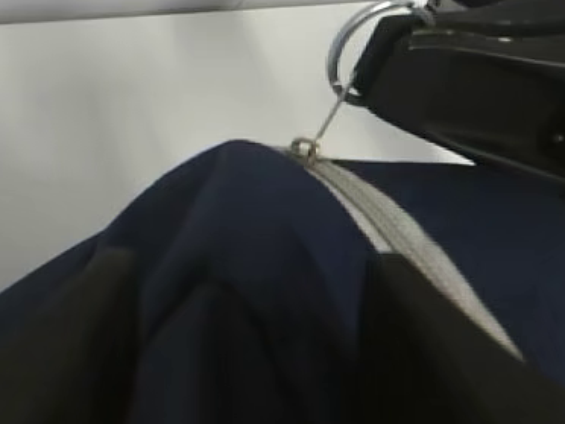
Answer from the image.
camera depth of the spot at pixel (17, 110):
36.3cm.
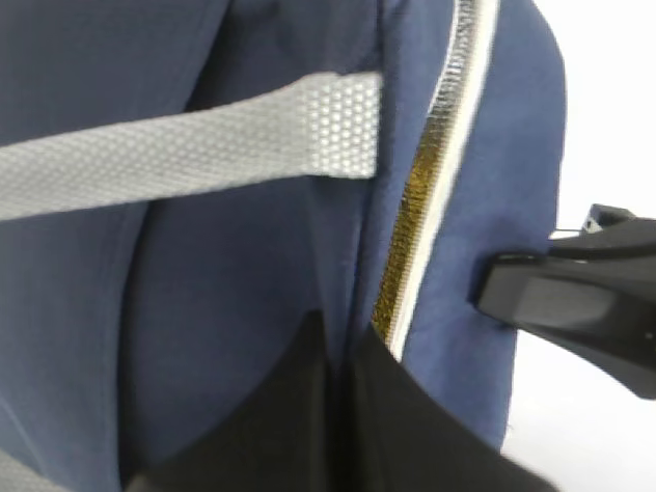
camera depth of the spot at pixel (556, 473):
75.2cm.
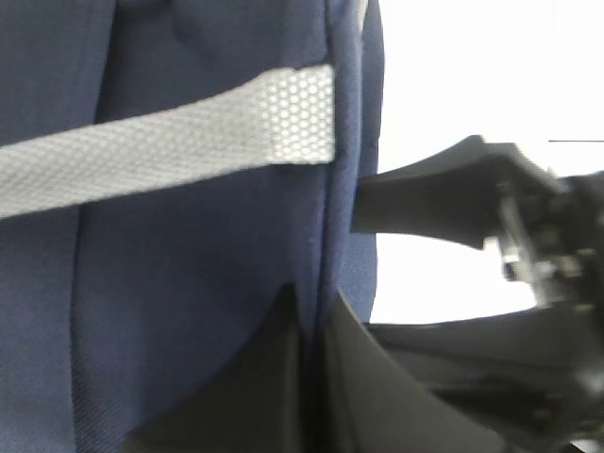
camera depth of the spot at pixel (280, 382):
7.3cm.
